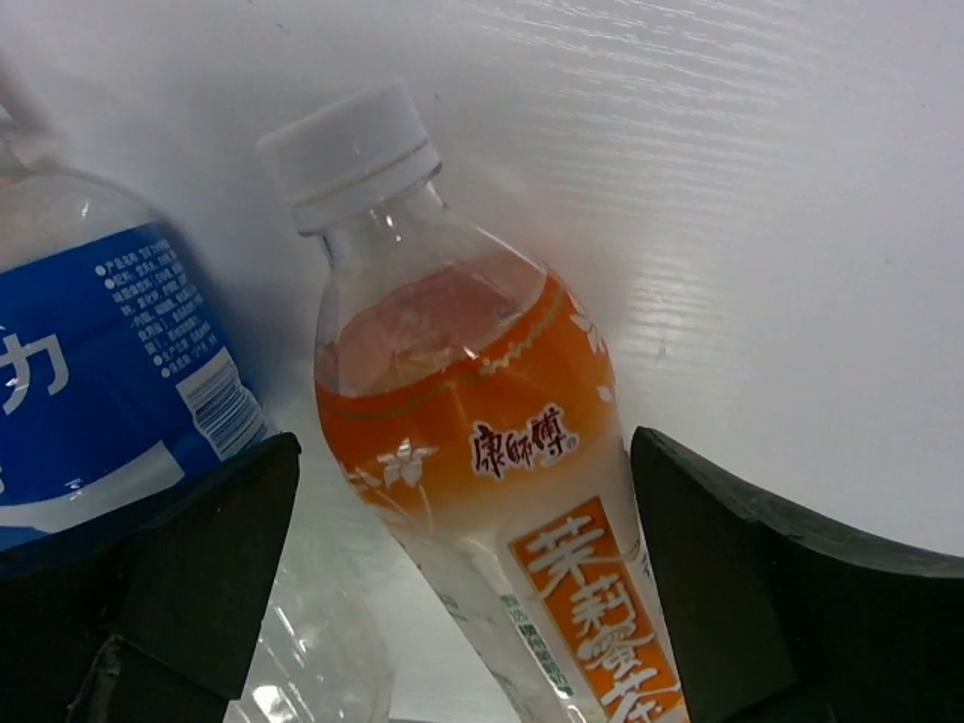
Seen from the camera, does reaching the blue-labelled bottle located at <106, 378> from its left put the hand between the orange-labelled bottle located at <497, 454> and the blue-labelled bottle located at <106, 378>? no
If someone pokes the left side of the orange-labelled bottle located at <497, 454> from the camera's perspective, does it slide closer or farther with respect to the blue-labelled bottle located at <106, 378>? farther
